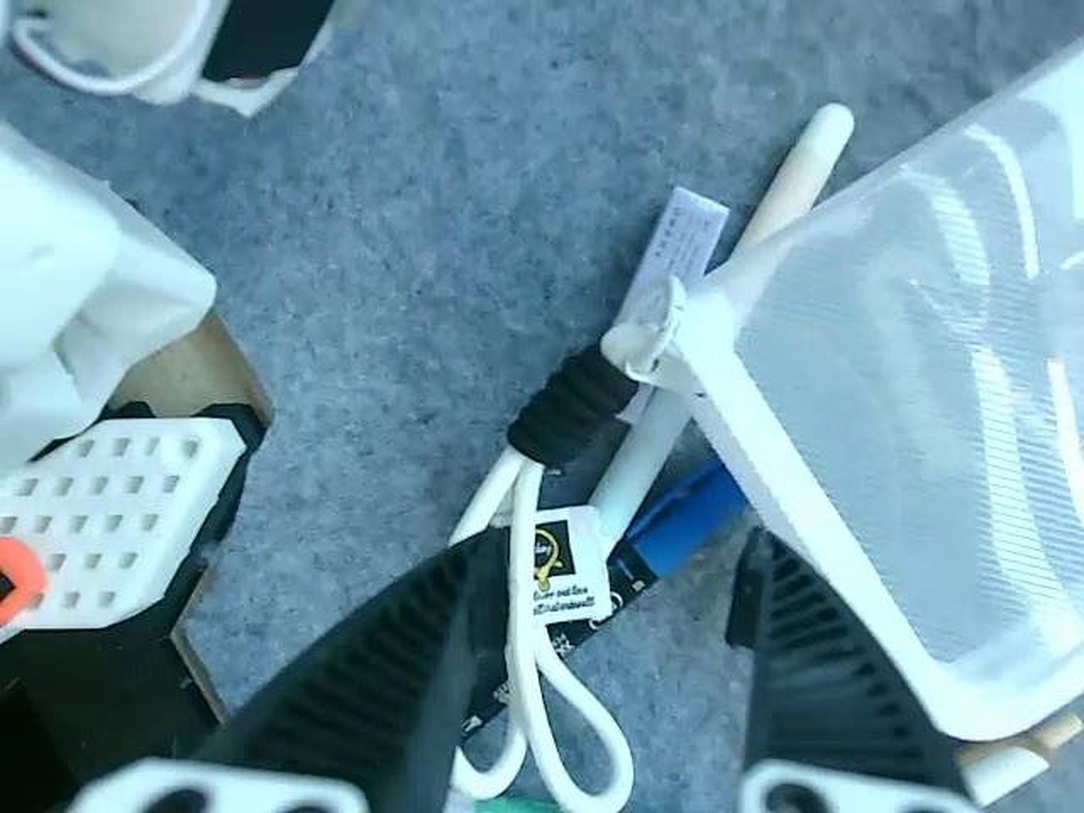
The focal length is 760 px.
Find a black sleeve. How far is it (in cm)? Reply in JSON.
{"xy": [573, 412], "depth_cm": 17.6}
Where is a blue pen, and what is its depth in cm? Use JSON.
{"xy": [685, 510], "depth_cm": 19.5}
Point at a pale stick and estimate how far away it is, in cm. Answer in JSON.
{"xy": [798, 170], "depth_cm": 20.1}
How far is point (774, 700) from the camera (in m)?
0.088
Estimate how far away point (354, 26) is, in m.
0.211
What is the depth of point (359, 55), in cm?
21.1
